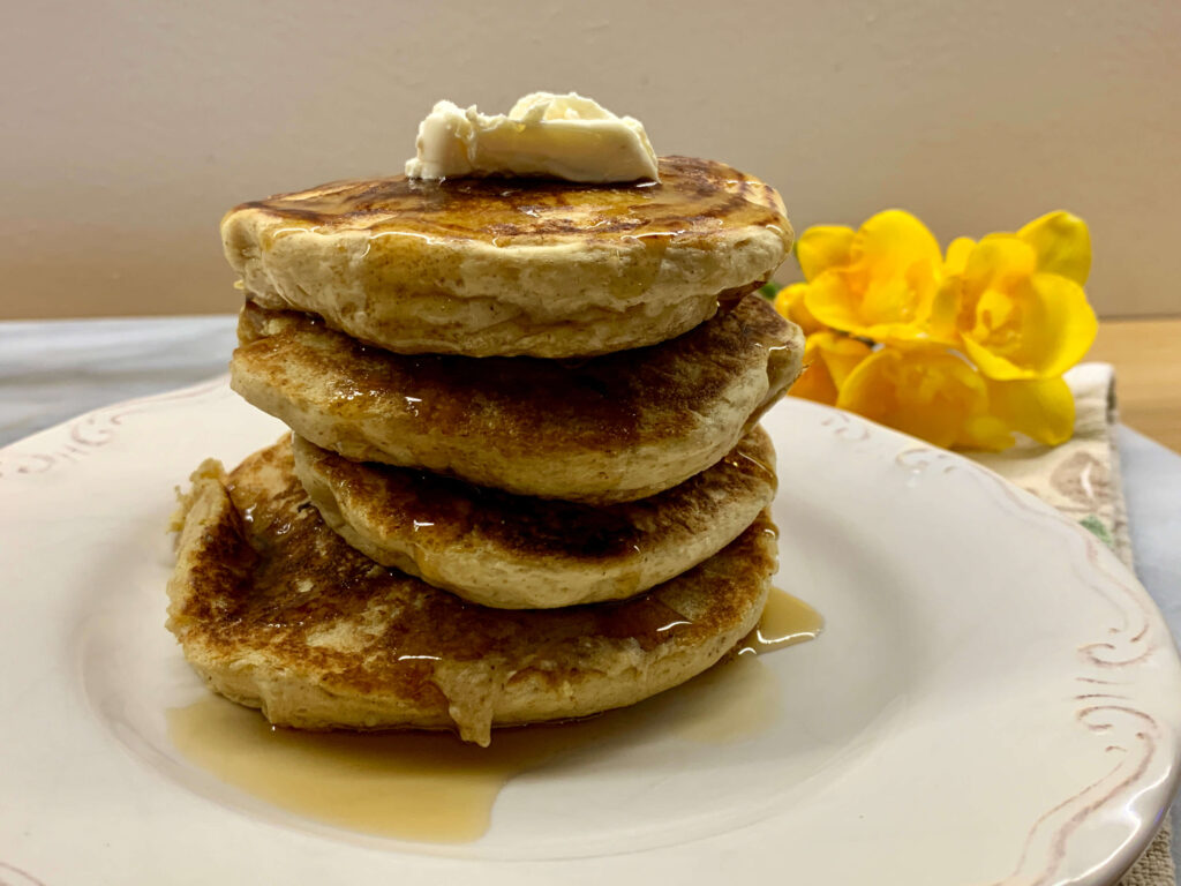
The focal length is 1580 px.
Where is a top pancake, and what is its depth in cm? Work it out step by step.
Position in the image: (510, 256)
Opposite edges: (232, 261), (789, 247)
Size in pixels = √((789 − 232)² + (261 − 247)²) = 557 px
Physical size ≈ 9.5 cm
Distance from the camera = focal length × physical size ÷ size in pixels = 1580 × 9.5 ÷ 557 = 26.9 cm
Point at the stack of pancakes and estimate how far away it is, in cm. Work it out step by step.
Position in the image: (490, 450)
Opposite edges: (202, 673), (783, 224)
Size in pixels = √((783 − 202)² + (673 − 224)²) = 734 px
Physical size ≈ 13.0 cm
Distance from the camera = focal length × physical size ÷ size in pixels = 1580 × 13.0 ÷ 734 = 28.0 cm
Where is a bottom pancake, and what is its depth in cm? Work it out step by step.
Position in the image: (413, 629)
Opposite edges: (173, 595), (730, 647)
Size in pixels = √((730 − 173)² + (647 − 595)²) = 559 px
Physical size ≈ 10.1 cm
Distance from the camera = focal length × physical size ÷ size in pixels = 1580 × 10.1 ÷ 559 = 28.5 cm
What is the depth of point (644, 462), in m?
0.272
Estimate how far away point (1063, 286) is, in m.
0.414
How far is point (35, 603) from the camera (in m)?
0.298
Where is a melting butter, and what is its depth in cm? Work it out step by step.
Position in the image: (534, 142)
Opposite edges: (419, 142), (649, 144)
Size in pixels = √((649 − 419)² + (144 − 142)²) = 230 px
Physical size ≈ 4.4 cm
Distance from the camera = focal length × physical size ÷ size in pixels = 1580 × 4.4 ÷ 230 = 30.2 cm
